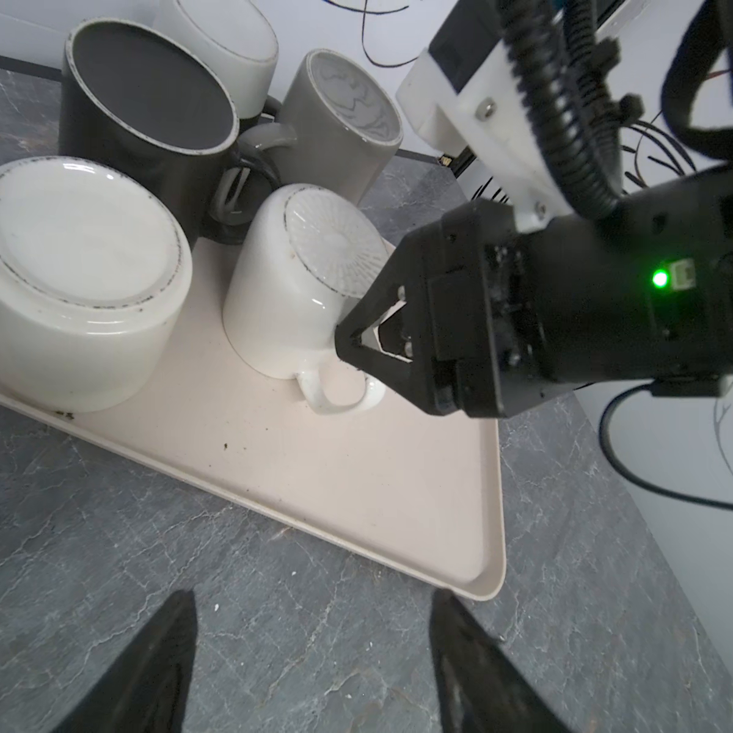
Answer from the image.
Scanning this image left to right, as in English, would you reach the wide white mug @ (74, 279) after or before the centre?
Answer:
before
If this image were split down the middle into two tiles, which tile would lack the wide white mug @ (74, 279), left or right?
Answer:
right
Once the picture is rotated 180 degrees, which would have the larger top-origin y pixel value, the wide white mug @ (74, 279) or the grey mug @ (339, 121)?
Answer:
the grey mug
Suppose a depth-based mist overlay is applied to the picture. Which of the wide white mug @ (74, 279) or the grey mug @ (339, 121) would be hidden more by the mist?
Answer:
the grey mug
